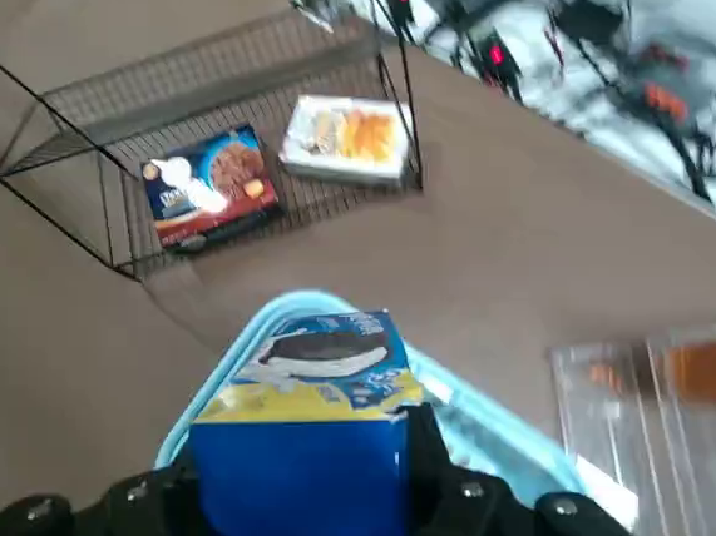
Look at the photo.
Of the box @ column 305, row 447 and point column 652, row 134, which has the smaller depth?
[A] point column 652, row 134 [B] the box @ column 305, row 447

[B]

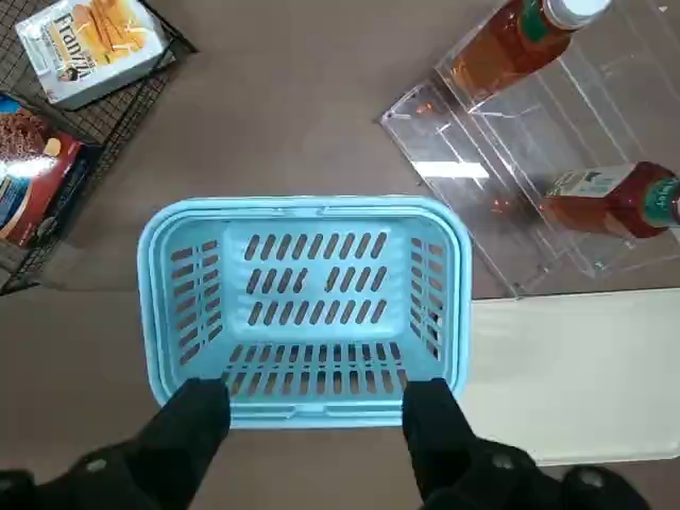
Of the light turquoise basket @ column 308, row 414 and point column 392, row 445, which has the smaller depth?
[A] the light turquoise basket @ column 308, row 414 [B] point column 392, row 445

[A]

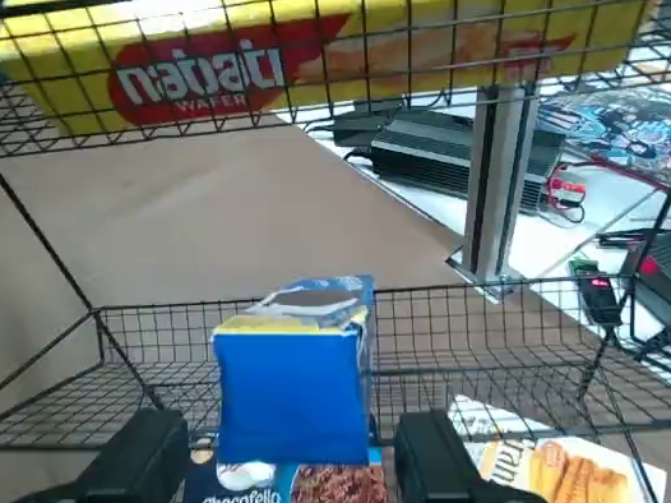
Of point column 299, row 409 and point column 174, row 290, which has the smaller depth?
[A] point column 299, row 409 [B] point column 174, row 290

[A]

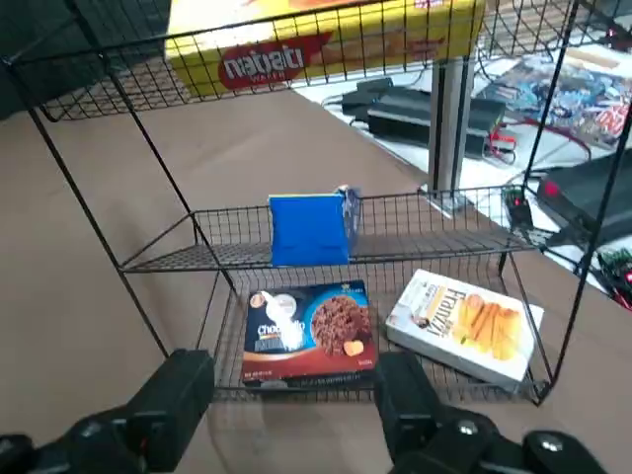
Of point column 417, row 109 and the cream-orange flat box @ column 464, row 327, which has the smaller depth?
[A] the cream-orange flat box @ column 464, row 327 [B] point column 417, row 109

[A]

